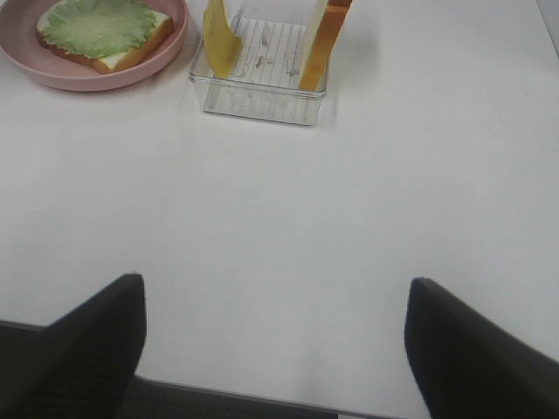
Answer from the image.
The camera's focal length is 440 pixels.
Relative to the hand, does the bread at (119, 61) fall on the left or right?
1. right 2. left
2.
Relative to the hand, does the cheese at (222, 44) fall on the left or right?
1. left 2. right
1.
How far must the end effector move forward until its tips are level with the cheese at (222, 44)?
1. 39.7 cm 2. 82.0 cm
1.
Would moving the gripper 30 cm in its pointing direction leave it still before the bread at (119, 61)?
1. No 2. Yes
2.
